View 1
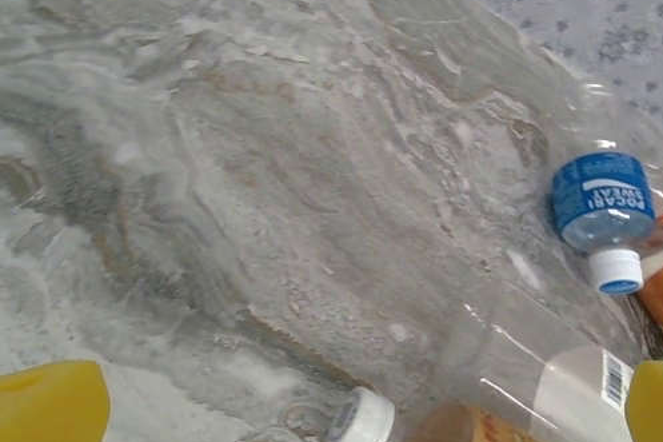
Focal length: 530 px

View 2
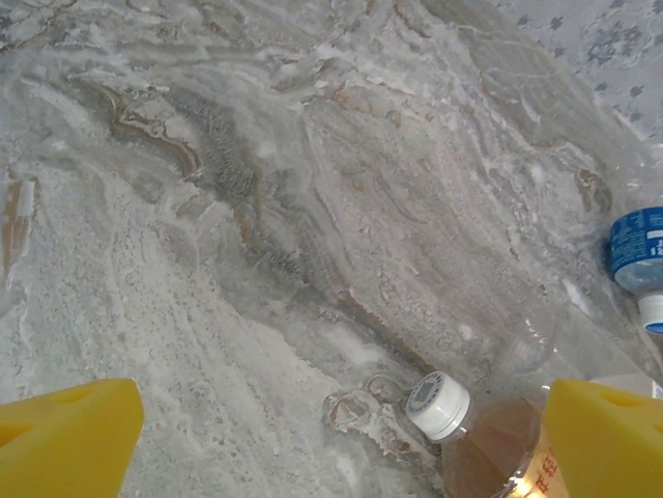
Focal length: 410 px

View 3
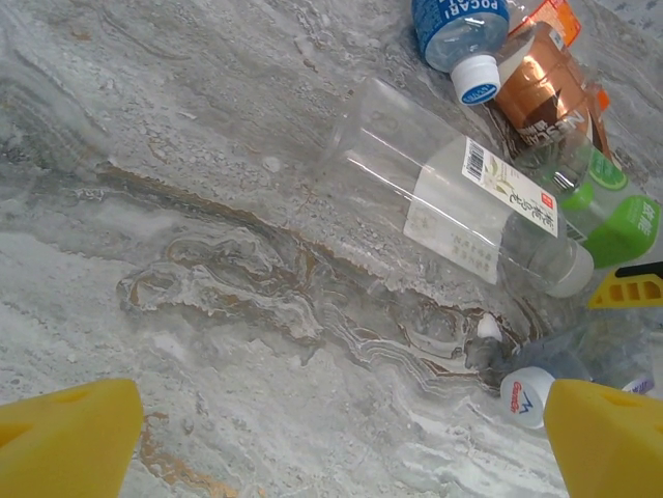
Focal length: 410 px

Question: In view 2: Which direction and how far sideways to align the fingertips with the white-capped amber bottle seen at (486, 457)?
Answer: right 70 millimeters

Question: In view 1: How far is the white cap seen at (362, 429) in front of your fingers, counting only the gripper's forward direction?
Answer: approximately 84 millimeters

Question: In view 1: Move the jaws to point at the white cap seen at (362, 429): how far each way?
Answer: left 1 millimeter; down 109 millimeters

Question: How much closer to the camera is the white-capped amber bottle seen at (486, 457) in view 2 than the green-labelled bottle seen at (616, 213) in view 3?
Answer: 85 millimeters

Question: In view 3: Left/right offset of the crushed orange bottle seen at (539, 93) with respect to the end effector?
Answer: right 143 millimeters

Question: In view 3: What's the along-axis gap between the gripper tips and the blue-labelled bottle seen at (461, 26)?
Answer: approximately 246 millimeters

